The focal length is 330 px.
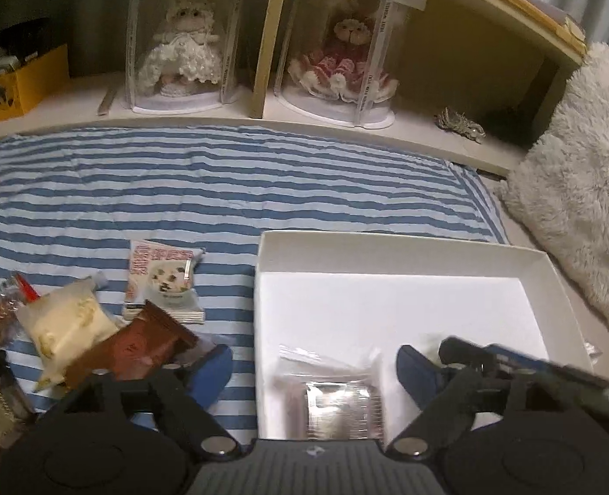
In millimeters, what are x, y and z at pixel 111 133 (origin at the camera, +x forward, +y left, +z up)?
(351, 250, 153)

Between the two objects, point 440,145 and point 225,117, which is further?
point 440,145

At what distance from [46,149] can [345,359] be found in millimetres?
436

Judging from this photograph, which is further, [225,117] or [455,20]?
[455,20]

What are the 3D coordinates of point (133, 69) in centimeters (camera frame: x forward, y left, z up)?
(35.8, 23.6, 25.1)

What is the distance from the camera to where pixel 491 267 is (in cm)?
31.5

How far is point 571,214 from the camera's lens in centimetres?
35.6

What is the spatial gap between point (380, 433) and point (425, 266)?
0.171 m

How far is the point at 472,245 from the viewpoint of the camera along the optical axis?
287 mm

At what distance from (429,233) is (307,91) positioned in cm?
27.3

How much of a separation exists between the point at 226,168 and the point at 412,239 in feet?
0.680

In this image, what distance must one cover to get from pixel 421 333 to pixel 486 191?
11.52 inches

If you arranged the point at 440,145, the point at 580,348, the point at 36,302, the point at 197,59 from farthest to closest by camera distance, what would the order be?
the point at 440,145
the point at 197,59
the point at 580,348
the point at 36,302

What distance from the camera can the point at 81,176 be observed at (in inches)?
11.60

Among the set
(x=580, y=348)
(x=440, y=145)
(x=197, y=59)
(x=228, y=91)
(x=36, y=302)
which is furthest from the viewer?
(x=440, y=145)

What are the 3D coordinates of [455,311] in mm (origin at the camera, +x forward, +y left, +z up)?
(289, -147, -60)

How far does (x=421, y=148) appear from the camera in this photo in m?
0.463

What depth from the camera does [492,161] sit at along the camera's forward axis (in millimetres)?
498

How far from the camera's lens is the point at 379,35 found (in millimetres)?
348

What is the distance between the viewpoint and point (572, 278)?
1.252 feet

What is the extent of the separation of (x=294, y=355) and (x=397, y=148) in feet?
1.150

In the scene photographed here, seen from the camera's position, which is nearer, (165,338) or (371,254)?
(165,338)

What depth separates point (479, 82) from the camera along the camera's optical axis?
2.004ft
